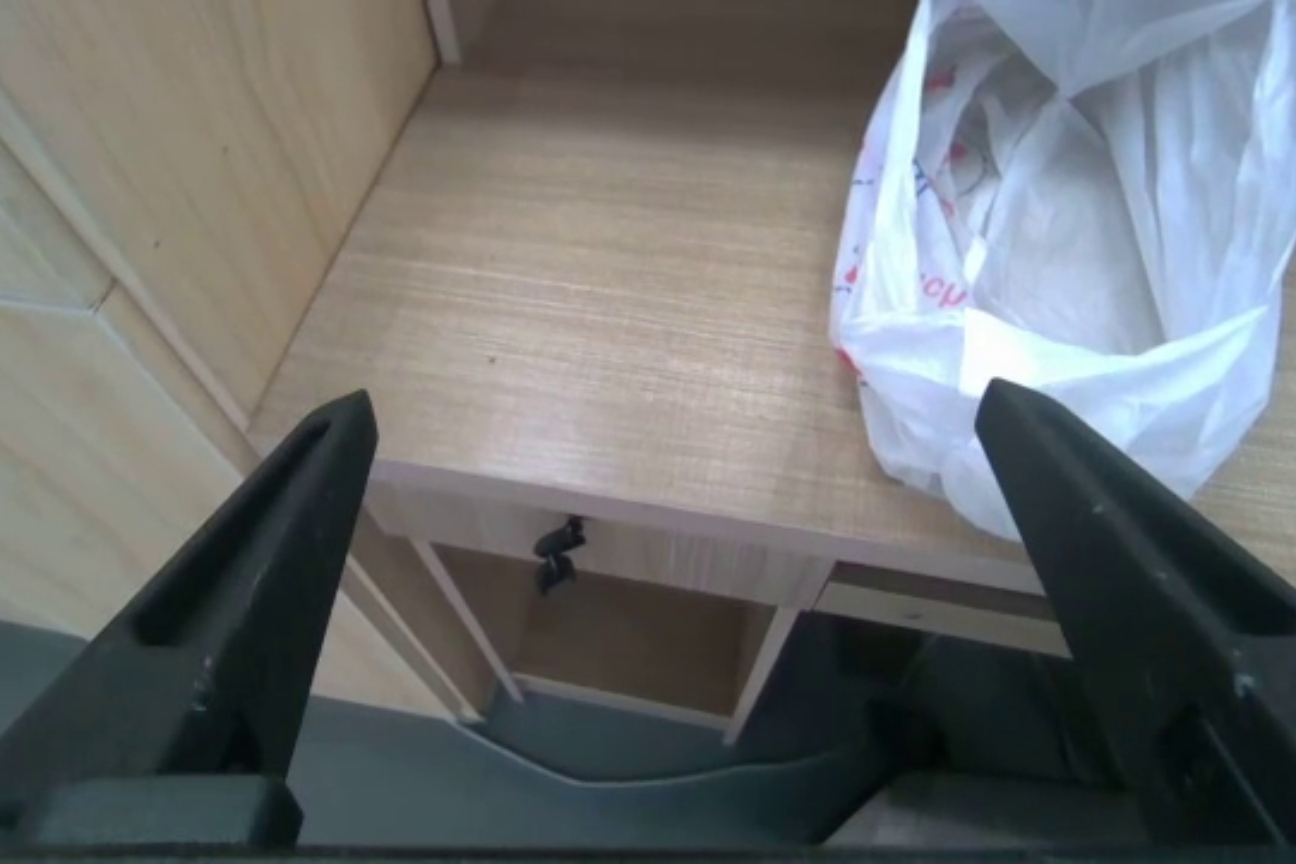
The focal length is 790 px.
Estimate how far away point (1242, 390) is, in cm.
28.5
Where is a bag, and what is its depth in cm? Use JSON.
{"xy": [1081, 265], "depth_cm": 43.4}
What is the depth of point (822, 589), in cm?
45.9
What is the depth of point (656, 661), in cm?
90.8
